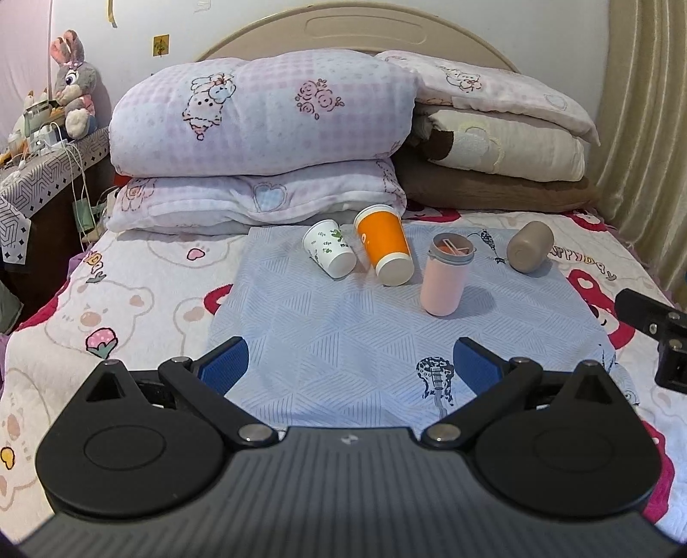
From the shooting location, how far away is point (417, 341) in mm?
421

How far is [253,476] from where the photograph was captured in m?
0.05

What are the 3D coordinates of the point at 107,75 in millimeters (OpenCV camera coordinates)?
(-1030, -810, 894)

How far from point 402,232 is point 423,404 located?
0.956 ft

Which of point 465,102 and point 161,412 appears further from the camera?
point 465,102

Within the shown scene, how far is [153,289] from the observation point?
49.5 cm

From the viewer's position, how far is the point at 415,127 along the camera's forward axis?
29.08 inches

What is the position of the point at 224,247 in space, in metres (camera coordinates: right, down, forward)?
(-0.251, -0.035, 0.621)

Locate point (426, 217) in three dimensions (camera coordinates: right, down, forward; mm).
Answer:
(188, -112, 741)

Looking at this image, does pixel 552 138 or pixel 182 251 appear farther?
pixel 552 138

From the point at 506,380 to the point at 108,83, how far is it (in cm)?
158.6

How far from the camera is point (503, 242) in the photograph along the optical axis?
63.2cm

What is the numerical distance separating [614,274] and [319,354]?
0.73m

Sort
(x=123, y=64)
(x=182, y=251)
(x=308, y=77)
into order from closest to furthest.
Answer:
(x=308, y=77), (x=182, y=251), (x=123, y=64)

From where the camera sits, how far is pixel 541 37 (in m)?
0.85

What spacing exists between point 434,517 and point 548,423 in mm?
37

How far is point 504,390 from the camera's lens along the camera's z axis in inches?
2.93

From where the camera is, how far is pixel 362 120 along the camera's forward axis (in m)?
0.54

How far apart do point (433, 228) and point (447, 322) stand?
0.843 ft

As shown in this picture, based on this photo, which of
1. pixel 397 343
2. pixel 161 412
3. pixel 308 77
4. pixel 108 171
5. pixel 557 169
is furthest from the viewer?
pixel 108 171

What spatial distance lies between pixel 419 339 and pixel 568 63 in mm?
1361

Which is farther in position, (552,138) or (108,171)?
(108,171)

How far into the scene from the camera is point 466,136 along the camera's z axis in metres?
0.66
